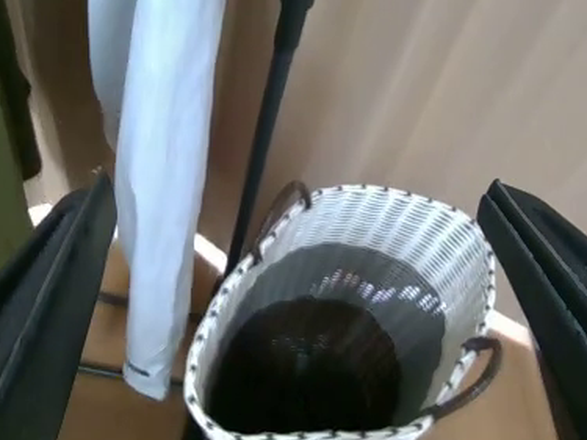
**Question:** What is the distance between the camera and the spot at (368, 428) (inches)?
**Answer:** ~39.0 inches.

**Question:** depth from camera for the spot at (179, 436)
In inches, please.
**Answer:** ~36.1 inches.

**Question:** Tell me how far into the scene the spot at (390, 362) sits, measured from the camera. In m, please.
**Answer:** ~1.000 metres.

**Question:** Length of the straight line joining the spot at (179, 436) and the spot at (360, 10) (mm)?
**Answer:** ~787 millimetres.

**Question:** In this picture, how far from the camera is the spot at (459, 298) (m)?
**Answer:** ~0.853 metres.

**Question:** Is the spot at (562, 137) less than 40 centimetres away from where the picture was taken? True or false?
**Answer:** False.

